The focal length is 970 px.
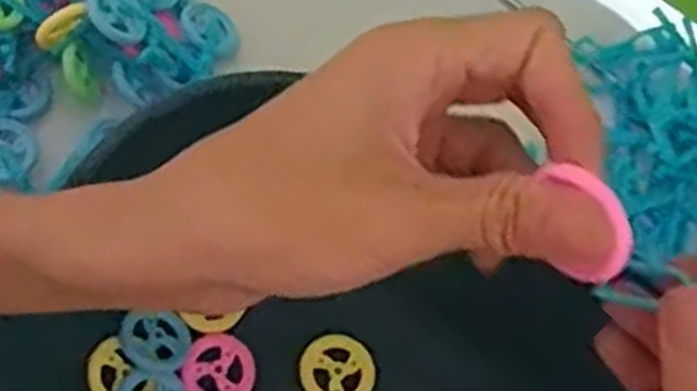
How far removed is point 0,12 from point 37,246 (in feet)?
0.591

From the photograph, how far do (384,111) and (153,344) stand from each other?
18.6 centimetres

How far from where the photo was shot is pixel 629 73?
0.457m

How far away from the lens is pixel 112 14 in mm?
401

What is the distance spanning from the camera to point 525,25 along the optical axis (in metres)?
0.253

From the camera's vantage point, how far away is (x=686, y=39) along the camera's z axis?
0.451m

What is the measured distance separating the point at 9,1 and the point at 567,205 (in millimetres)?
265

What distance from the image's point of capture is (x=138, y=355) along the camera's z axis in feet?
1.251

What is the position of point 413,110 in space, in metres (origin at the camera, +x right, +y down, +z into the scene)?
(0.015, -0.021, 0.246)

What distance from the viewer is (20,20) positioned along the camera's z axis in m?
0.400

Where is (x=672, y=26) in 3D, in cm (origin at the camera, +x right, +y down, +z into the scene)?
(14.1, -7.5, 45.3)

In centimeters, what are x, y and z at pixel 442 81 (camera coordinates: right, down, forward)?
(2.3, -2.9, 25.0)

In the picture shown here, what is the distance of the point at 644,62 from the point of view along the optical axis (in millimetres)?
456

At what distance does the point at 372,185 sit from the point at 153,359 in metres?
0.180

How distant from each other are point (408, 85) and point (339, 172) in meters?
0.028

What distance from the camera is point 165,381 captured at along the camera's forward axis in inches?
15.12

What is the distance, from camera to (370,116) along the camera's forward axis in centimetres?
24.0
